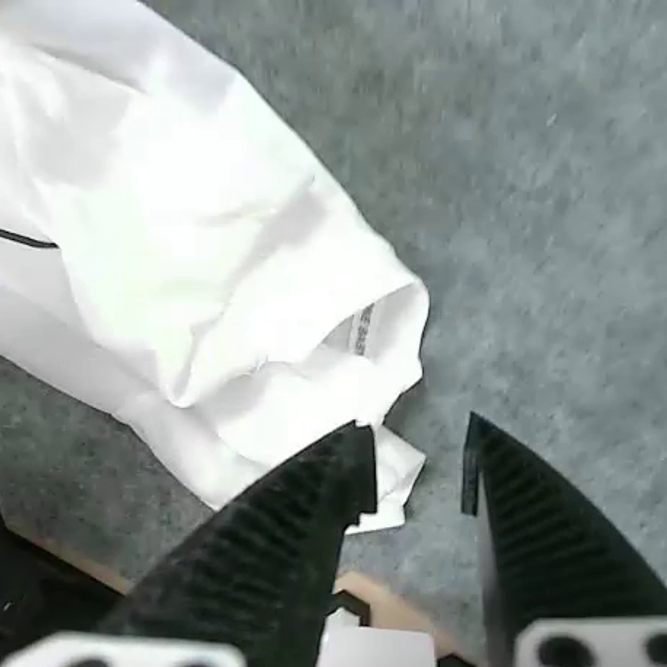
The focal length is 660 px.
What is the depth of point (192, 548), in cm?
9.4
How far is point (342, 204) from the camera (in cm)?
24.7
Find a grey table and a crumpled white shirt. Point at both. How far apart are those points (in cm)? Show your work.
Grey table: pixel (660, 217), depth ≈ 24.5 cm
Crumpled white shirt: pixel (179, 248), depth ≈ 25.2 cm
Gap in the image plane ≈ 18.0 cm
Depth gap = 25.2 − 24.5 = 0.7 cm
Total distance = √(gap in the image plane² + depth gap²) = √(18.0² + 0.7²) = 18.0 cm
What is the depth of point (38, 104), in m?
0.244
